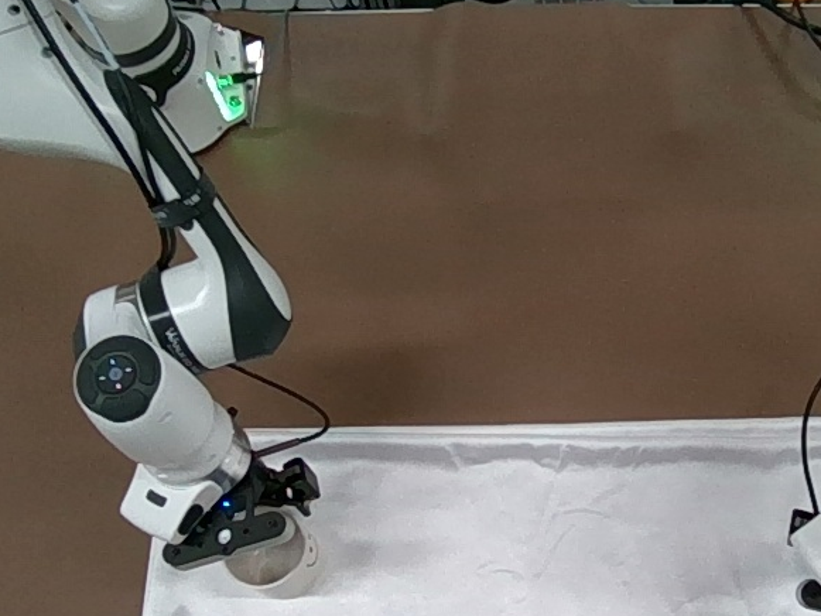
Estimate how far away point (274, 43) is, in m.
1.33
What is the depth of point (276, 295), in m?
0.81
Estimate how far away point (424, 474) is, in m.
1.10
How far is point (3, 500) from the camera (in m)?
1.11
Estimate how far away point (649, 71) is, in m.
1.29
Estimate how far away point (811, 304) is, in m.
1.18
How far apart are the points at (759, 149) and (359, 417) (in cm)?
64.6
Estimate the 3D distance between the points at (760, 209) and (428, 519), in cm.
59.2
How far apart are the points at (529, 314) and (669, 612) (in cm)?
41.3
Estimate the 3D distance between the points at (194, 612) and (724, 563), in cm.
60.4
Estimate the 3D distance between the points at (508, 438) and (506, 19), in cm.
63.9
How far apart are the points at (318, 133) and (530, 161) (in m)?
0.30
